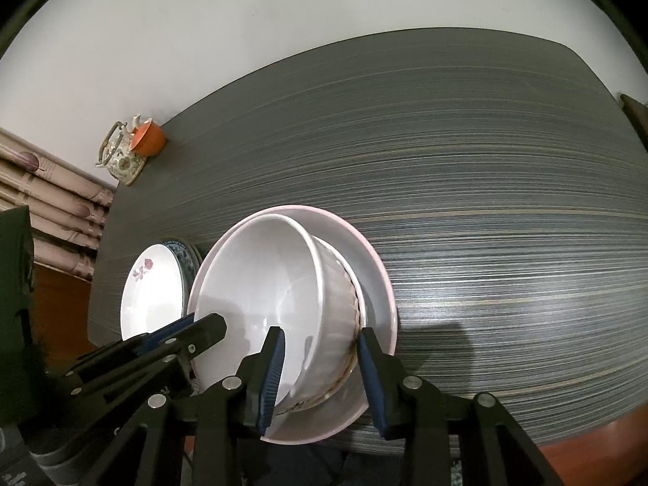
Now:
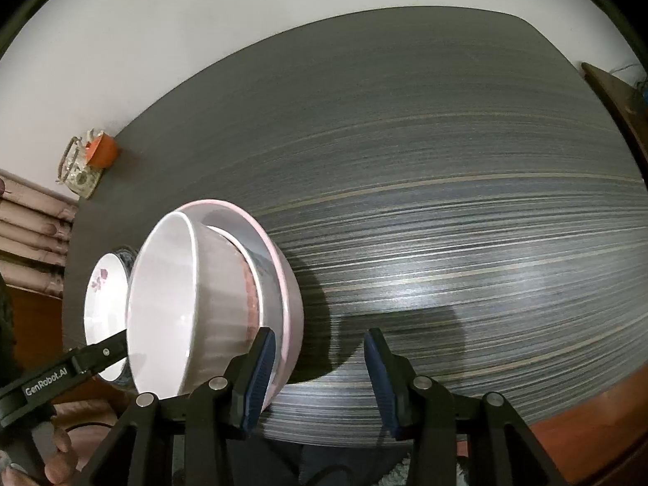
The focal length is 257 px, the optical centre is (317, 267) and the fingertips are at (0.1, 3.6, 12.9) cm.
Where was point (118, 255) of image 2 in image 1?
[168, 247]
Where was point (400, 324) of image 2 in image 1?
[428, 344]
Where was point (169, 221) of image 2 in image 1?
[265, 222]
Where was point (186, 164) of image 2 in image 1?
[243, 163]
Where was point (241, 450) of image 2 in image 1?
[285, 456]
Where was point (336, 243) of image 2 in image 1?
[387, 262]
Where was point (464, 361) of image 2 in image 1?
[484, 382]
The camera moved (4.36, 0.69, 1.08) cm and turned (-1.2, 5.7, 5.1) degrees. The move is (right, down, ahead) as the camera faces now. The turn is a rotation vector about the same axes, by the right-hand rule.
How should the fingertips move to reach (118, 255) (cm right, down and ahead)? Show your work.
In image 1: (168, 247)
Lens distortion: too large to triangulate
Depth by eye ≈ 23.0 cm
Right of the camera ≈ -23.0 cm
Down from the camera ≈ -1.3 cm
From the fingertips = (right, down, depth) - fingertips = (-23.0, -1.3, 23.0) - (0.1, 3.6, 12.9) = (-23.1, -4.9, 10.1) cm
Would the fingertips close on that exact spot? no
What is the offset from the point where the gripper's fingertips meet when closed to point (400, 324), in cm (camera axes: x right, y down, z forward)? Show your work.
In image 1: (428, 344)
Lens distortion: too large to triangulate
Depth by eye ≈ 15.9 cm
Right of the camera ≈ 5.4 cm
Down from the camera ≈ 3.8 cm
From the fingertips = (right, down, depth) - fingertips = (5.4, 3.8, 15.9) - (0.1, 3.6, 12.9) = (5.3, 0.2, 3.0) cm
Would the fingertips close on that exact spot? no
